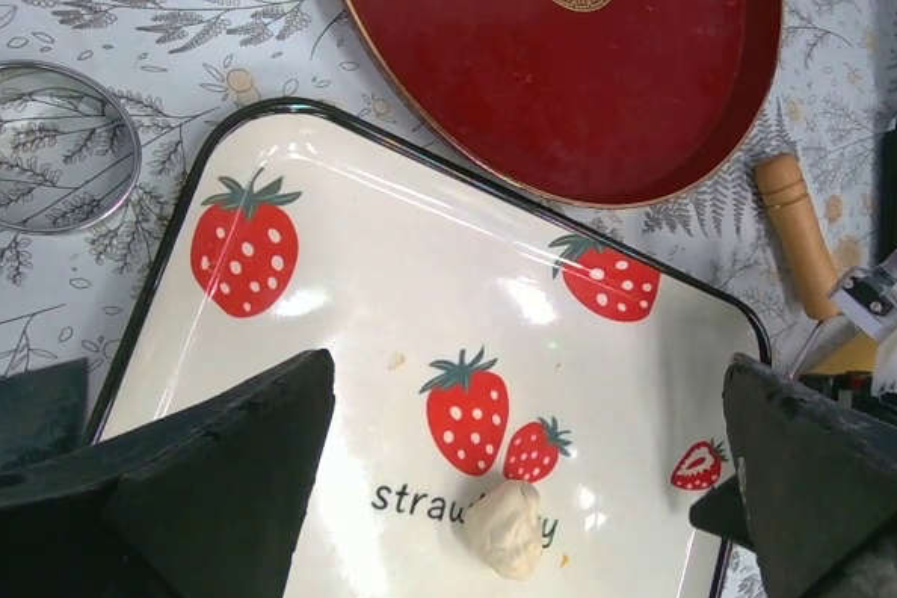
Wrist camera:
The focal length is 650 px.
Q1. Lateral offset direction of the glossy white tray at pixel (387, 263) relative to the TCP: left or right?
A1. left

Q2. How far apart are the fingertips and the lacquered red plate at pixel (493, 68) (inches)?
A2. 9.3

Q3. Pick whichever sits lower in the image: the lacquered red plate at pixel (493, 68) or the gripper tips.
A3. The gripper tips.

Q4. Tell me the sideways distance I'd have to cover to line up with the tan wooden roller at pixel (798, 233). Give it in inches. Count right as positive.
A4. 7.0

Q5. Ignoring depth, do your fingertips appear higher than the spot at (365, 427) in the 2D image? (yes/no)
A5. Yes.

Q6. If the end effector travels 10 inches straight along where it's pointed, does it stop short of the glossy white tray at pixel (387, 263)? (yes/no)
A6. No.

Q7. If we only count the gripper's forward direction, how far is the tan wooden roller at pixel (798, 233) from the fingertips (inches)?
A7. 8.7

